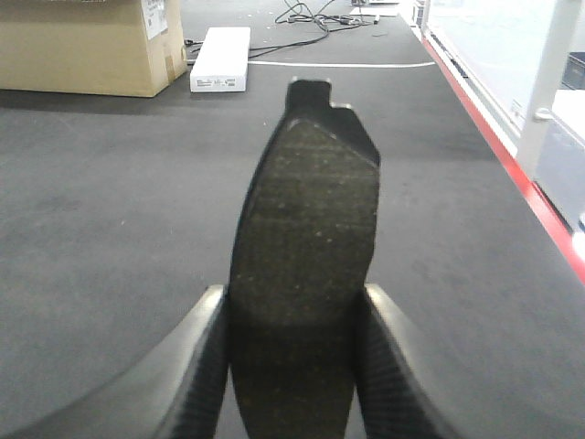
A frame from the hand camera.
What's nearer the camera in this picture, the surface at (124, 41) or the surface at (92, 211)?

the surface at (92, 211)

What is the distance between the camera and the surface at (178, 61) in cm?

~124.1 centimeters

How far off is the surface at (98, 270) from whoever took this picture in cm?

~56.8 centimeters

Which of the surface at (319, 253) and the surface at (391, 370) is the camera farther from?

the surface at (319, 253)

Estimate depth: the surface at (195, 332). (Unit: cm)

~9.9 centimeters

How far is the surface at (178, 61) located from the surface at (92, 211) in cm?

~68.7 centimeters

I want to know how far the surface at (391, 370) is from the surface at (319, 253). (Unit: cm)

~3.6 centimeters

